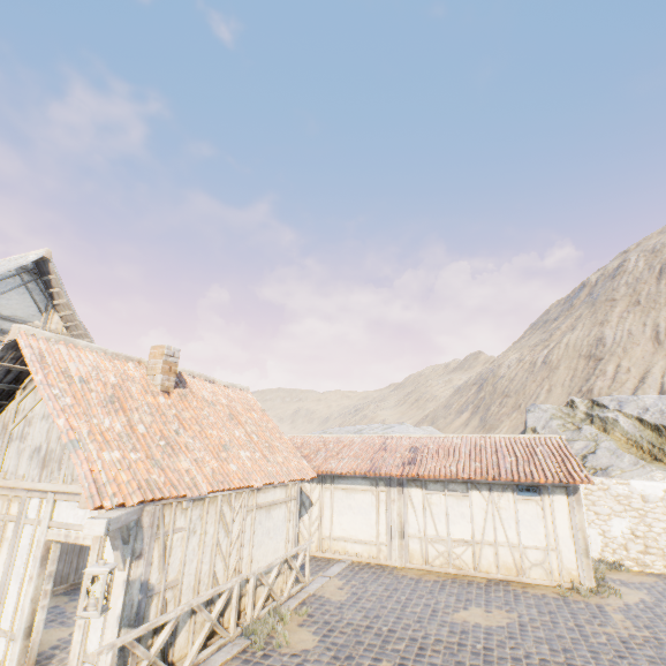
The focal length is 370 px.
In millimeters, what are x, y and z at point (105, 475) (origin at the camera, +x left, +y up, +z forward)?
(3647, -2301, 6004)

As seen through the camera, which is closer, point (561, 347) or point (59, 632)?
point (59, 632)

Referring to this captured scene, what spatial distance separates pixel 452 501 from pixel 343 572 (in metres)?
4.31

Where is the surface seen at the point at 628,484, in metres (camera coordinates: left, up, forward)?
(-10.99, -5.65, 13.29)

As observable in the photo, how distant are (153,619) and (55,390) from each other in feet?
13.9

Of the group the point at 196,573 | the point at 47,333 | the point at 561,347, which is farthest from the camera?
the point at 561,347

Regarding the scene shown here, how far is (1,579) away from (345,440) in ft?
39.6

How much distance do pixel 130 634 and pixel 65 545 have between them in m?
6.75

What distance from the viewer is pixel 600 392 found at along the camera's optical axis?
131 ft

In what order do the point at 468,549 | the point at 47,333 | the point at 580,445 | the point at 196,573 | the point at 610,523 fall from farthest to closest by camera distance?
1. the point at 580,445
2. the point at 610,523
3. the point at 468,549
4. the point at 47,333
5. the point at 196,573

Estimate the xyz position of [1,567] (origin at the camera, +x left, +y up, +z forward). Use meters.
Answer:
(6.18, -4.40, 7.01)

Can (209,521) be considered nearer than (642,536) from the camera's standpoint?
Yes

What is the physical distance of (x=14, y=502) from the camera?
7390mm

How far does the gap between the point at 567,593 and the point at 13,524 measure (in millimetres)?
13573

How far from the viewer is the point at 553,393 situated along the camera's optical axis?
154 feet

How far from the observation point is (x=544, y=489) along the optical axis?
11650 millimetres

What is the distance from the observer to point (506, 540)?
11.6 metres

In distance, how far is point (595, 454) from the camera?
17023 millimetres

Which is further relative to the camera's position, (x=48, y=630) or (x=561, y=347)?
(x=561, y=347)

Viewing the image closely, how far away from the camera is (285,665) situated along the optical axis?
6763mm

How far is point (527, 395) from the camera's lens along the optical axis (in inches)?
1984

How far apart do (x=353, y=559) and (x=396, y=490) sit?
2.93 meters

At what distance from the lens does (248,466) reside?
948 centimetres
